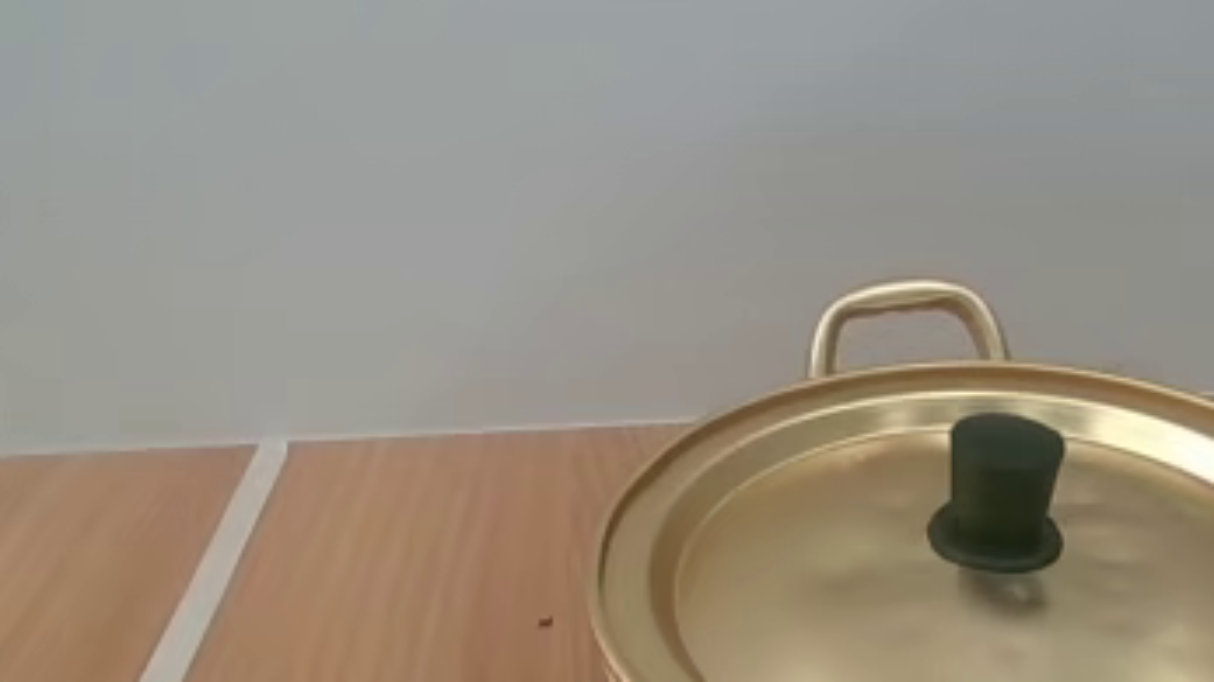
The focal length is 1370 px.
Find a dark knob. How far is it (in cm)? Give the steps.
Location: (995, 529)
Edges: (995, 414), (995, 571)
Size in pixels = 571 - 414 = 157 px
Real size: about 3.1 cm
Depth = focal length * real size / size in pixels = 1370 * 3.1 / 157 = 27.1 cm
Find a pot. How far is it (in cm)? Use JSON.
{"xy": [1040, 652], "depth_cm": 25.0}
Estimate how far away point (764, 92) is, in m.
0.431
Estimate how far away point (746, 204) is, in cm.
45.0
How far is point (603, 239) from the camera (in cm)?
45.3
